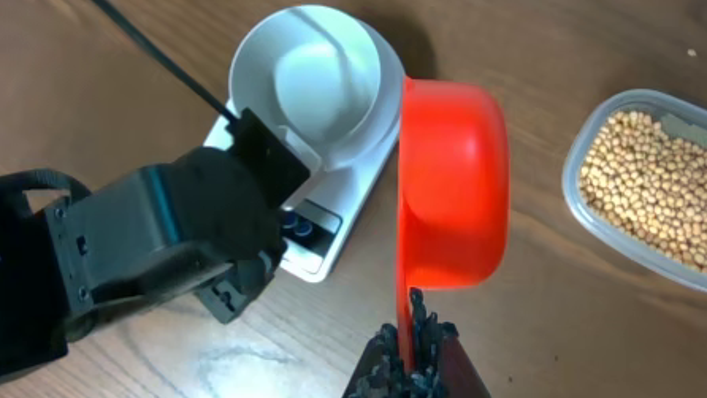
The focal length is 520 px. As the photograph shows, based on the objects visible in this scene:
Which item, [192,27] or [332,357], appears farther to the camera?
[192,27]

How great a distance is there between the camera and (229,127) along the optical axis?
1.093 feet

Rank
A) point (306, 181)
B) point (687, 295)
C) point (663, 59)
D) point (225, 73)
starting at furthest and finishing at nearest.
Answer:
point (225, 73) > point (663, 59) > point (687, 295) > point (306, 181)

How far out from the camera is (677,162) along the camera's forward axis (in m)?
0.374

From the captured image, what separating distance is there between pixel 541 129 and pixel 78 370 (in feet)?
1.541

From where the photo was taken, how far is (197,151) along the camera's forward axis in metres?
0.245

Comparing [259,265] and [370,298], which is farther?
[370,298]

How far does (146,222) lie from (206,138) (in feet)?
0.882

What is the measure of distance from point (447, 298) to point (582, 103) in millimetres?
210

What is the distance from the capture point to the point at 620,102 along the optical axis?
0.368 meters

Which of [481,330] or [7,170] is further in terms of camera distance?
[7,170]

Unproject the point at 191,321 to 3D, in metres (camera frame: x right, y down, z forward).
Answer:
(-0.144, 0.109, 0.476)

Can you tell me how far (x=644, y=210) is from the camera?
0.367 metres

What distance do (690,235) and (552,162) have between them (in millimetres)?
123

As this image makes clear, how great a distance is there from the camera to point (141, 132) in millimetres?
511

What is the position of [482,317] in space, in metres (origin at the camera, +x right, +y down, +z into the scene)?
(0.111, 0.101, 0.431)

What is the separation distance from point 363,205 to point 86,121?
0.947 feet

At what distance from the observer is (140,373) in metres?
0.478

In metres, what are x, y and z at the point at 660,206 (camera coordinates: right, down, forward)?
(0.230, 0.006, 0.366)

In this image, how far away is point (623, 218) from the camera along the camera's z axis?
0.368 meters

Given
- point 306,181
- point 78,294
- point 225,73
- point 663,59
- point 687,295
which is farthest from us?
point 225,73

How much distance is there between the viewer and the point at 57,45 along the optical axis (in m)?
0.541

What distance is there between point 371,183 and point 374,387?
0.367m
